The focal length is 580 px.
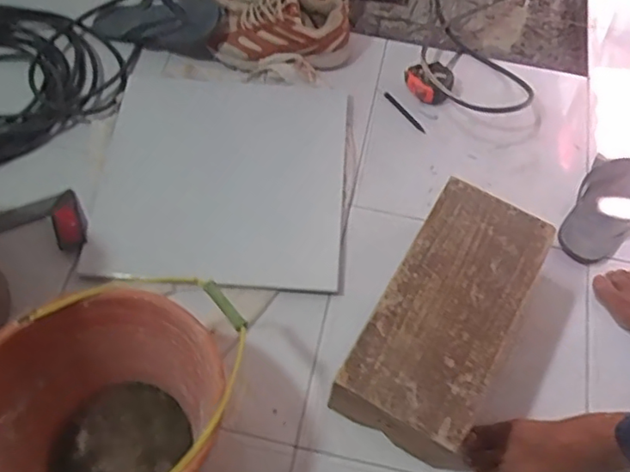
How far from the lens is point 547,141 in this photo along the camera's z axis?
1063 mm

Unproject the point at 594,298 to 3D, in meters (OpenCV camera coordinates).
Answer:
(0.442, 0.099, 0.910)

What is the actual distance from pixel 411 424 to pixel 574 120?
709 mm

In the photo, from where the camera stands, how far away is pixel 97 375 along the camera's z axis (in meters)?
0.79

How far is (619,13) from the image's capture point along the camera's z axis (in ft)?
5.90

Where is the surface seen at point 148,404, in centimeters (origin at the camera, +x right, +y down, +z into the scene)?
(-23.2, 23.6, 80.3)

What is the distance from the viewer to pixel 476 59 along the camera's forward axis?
1.18 metres

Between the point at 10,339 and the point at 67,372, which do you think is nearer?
the point at 10,339

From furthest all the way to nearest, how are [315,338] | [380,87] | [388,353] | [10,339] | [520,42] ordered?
[520,42], [380,87], [315,338], [388,353], [10,339]

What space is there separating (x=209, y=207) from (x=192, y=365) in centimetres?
37.5

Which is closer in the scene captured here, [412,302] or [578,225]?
[412,302]

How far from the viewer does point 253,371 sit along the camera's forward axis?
82.5cm

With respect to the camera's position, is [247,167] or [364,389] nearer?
[364,389]

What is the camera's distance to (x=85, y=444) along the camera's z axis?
0.77m

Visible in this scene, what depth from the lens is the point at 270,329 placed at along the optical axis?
2.841 ft

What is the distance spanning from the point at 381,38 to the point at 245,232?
0.51m

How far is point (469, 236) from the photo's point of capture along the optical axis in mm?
799

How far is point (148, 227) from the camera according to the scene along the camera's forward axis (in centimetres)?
96.5

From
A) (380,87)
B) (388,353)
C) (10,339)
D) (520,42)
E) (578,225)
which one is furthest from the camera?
(520,42)

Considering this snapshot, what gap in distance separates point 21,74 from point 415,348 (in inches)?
33.55

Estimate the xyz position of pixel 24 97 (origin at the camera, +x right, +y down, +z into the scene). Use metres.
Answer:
(-0.519, -0.247, 1.047)

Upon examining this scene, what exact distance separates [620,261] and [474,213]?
12.42 inches

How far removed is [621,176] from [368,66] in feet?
1.66
